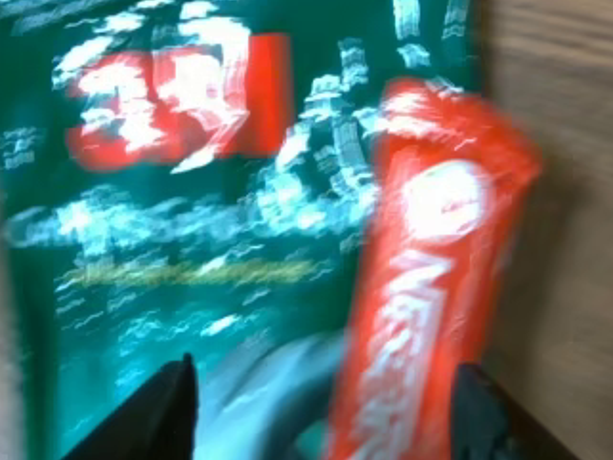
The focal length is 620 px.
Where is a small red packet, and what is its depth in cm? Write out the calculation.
Pixel: (457, 163)
Opposite edges: (357, 293), (489, 316)
Apparent size = √((489 − 357)² + (316 − 293)²) = 134 px
True size ≈ 2.7 cm
Distance from the camera = focal length × true size ÷ apparent size = 620 × 2.7 ÷ 134 = 12.5 cm
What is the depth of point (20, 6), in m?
0.175
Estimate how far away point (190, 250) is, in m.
0.155
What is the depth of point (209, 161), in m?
0.154
